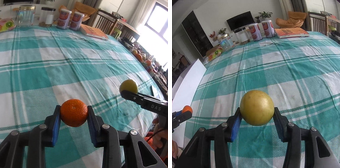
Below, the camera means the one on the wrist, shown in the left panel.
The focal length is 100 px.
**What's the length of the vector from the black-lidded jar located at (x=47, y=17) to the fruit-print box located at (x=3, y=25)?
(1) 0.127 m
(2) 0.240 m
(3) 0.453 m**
2

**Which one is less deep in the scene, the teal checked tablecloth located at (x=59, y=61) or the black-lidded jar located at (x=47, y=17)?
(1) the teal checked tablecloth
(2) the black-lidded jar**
1

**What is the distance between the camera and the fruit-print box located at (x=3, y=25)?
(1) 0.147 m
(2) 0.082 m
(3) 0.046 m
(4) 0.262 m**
4

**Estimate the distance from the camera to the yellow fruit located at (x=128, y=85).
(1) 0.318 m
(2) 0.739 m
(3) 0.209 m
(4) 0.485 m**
3

